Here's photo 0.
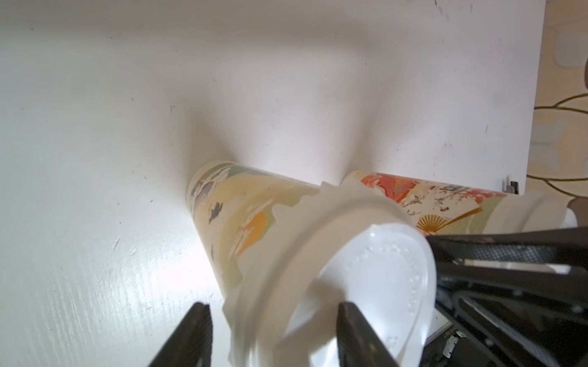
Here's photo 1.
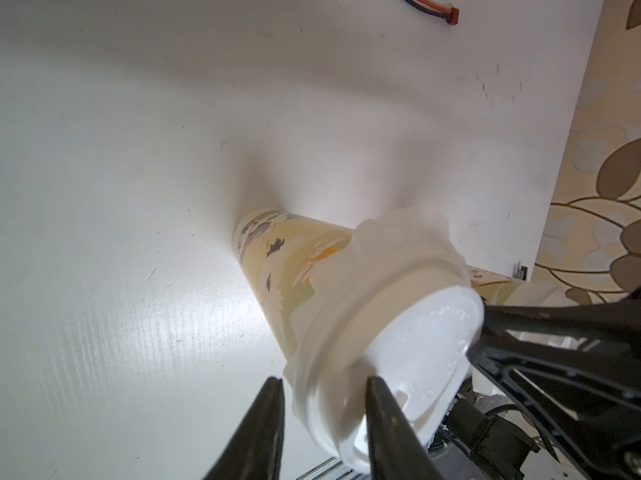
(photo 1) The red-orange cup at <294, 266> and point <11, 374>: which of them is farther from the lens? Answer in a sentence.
Between point <11, 374> and the red-orange cup at <294, 266>, the one that lies farther from the camera is point <11, 374>.
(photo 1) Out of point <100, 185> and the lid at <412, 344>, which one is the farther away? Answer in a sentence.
Between point <100, 185> and the lid at <412, 344>, the greater distance from the camera belongs to point <100, 185>.
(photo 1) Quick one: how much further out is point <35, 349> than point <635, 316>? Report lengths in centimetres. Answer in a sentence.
The camera's distance to point <35, 349> is greater than its distance to point <635, 316> by 6.1 centimetres.
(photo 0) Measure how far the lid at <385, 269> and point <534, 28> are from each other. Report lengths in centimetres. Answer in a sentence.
Measured in 3D, the distance from the lid at <385, 269> to point <534, 28> is 62.2 centimetres.
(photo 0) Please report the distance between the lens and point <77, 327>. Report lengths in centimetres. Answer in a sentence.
From where the picture was taken, point <77, 327> is about 21.2 centimetres away.
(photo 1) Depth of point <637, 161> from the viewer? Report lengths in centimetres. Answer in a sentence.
The camera sees point <637, 161> at a depth of 49.9 centimetres.
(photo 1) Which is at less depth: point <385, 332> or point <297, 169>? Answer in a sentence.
In the comparison between point <385, 332> and point <297, 169>, the closer to the camera is point <385, 332>.
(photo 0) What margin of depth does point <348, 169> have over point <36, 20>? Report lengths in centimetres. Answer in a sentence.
Relative to the camera, point <348, 169> is deeper than point <36, 20> by 16.9 centimetres.
